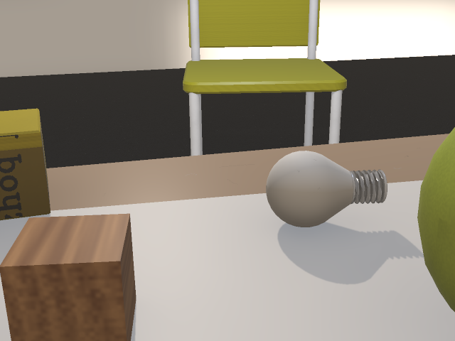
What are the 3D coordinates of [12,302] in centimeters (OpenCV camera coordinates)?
(-5.5, 3.4, 14.3)

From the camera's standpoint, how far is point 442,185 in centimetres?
13.9

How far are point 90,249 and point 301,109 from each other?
120.20 inches

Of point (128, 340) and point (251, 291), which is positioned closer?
point (128, 340)

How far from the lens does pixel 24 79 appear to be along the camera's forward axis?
4.128 m

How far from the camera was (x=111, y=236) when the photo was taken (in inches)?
6.07

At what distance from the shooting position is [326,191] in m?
0.212

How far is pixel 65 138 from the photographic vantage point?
2.644 meters

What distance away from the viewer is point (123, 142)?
2.567 meters

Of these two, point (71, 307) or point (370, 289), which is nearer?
point (71, 307)

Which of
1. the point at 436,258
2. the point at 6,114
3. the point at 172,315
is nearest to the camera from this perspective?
the point at 436,258

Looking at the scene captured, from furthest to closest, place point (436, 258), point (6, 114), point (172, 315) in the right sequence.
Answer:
point (6, 114), point (172, 315), point (436, 258)

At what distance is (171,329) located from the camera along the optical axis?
0.163 metres

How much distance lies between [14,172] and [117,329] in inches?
4.38

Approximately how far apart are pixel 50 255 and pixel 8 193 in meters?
0.102

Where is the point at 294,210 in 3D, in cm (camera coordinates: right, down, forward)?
(2.6, 1.5, 21.4)

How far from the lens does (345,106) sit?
3.217m

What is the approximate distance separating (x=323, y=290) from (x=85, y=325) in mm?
77

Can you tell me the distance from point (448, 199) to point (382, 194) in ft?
0.288

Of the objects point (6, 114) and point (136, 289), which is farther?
point (6, 114)

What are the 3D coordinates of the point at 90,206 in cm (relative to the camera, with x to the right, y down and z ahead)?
(-6.2, 1.6, 25.2)

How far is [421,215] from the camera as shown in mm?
149

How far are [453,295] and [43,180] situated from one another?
16.8cm
